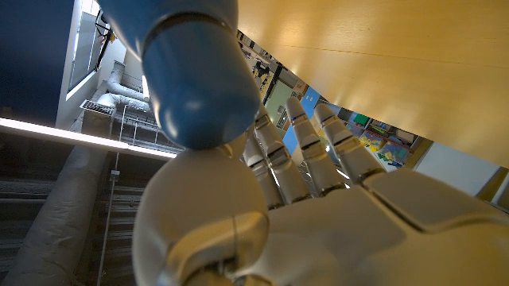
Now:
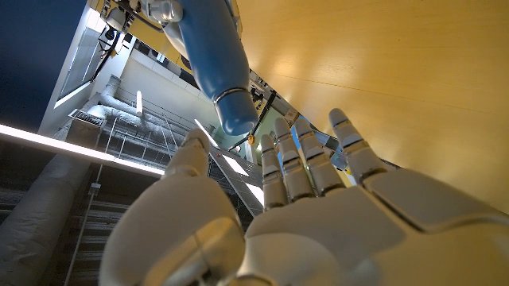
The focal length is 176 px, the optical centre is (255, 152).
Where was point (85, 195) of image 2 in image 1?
[107, 182]
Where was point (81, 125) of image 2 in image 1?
[93, 115]
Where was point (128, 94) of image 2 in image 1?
[133, 80]
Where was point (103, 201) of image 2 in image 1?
[124, 186]
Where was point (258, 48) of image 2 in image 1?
[259, 17]
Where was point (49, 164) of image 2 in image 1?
[71, 156]
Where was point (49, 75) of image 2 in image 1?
[55, 67]
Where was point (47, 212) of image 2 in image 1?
[75, 200]
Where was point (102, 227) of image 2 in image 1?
[126, 210]
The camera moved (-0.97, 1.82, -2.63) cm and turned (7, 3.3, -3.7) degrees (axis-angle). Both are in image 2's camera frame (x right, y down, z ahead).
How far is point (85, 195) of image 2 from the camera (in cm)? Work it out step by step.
In image 1: (107, 182)
Lens distortion: small
Without the rotation = (107, 182) rotated by (-7, -3.3, 3.7) degrees = (82, 196)
Shift in x = 82 - 85 = -3 px, too small to triangulate
Estimated depth ≈ 287.6 cm
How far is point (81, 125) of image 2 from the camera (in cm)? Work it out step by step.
In image 1: (93, 115)
Lens distortion: small
Without the rotation = (93, 115) rotated by (-7, -3.3, 3.7) degrees = (79, 125)
Shift in x = 79 - 81 = -2 px, too small to triangulate
Estimated depth ≈ 295.1 cm
